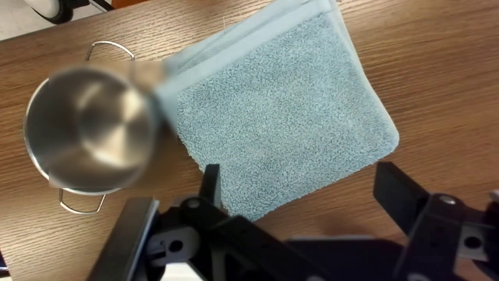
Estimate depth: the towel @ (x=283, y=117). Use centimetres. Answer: It's about 26.9 cm away.
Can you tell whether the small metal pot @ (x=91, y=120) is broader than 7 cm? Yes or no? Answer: yes
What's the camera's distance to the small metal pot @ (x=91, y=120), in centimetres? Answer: Estimated at 28.3 cm.
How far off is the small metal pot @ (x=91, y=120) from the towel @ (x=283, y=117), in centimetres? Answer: They're about 18.9 cm apart.
